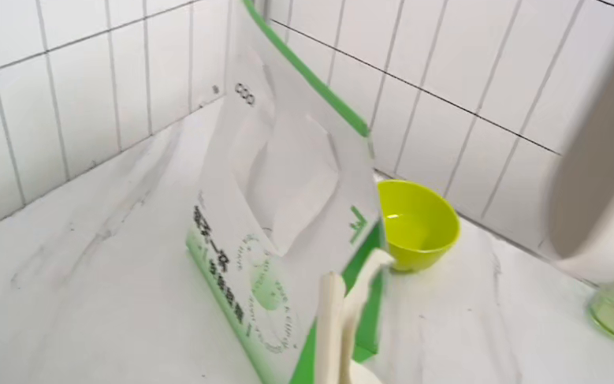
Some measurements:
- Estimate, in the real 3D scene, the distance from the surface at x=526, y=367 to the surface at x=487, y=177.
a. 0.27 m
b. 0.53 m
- a.
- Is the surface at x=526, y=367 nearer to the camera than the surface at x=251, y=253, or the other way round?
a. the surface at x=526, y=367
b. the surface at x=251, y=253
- b.
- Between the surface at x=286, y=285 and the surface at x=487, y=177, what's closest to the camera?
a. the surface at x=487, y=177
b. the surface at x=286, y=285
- b.
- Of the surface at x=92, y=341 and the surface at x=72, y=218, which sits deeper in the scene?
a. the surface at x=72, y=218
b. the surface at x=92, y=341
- a.
